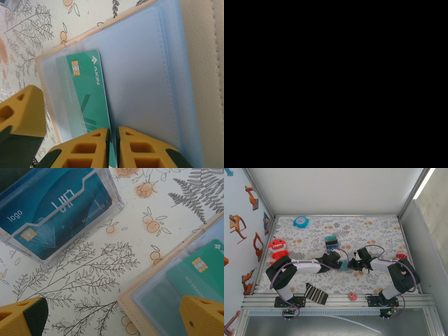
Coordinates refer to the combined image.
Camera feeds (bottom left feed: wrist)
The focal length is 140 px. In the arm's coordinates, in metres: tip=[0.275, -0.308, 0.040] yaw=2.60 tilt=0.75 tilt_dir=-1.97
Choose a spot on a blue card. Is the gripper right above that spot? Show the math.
Blue card: pixel (52, 210)
Where the gripper would land: (118, 301)
Error right in the image ≈ -0.051 m
Error up in the image ≈ 0.077 m
Image right, in the arm's axes = (cos(yaw), sin(yaw)) = (cos(2.60), sin(2.60)) = (-0.857, 0.516)
Image up, in the arm's axes = (-sin(yaw), cos(yaw)) = (-0.516, -0.857)
Move = error right * image right + error up * image up = -0.051 * (-0.857, 0.516) + 0.077 * (-0.516, -0.857) = (0.004, -0.092) m
Target = tip + move = (0.275, -0.308) + (0.004, -0.092) = (0.279, -0.400) m
Length of the move = sqrt(0.004^2 + (-0.092)^2) = 0.092 m
Lined up (within 0.02 m)? 0.092 >= 0.02, so no
